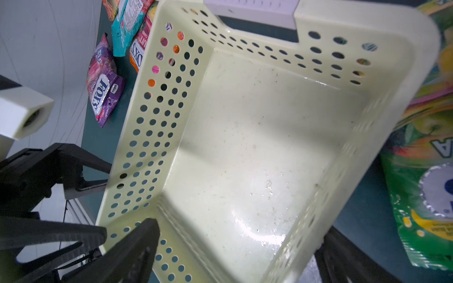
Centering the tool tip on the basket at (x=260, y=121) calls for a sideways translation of three centimetres right.
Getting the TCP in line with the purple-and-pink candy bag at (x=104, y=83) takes twenty-eight centimetres left and three centimetres up.
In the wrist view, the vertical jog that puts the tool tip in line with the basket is two centimetres up.
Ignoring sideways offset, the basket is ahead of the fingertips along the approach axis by eleven centimetres.
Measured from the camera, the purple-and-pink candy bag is thirty-five centimetres away.
